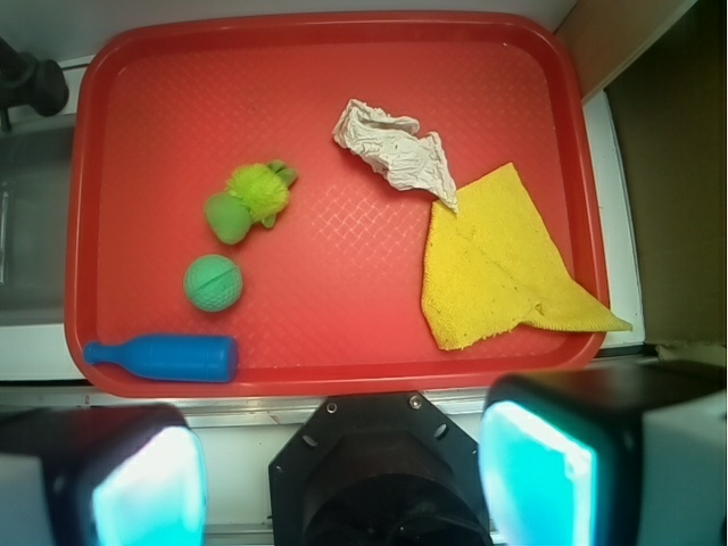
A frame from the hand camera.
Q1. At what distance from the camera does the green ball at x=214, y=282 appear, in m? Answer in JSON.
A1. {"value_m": 0.248}

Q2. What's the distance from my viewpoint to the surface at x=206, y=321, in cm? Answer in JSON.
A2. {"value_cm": 27.9}

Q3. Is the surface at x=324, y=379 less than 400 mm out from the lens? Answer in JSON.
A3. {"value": true}

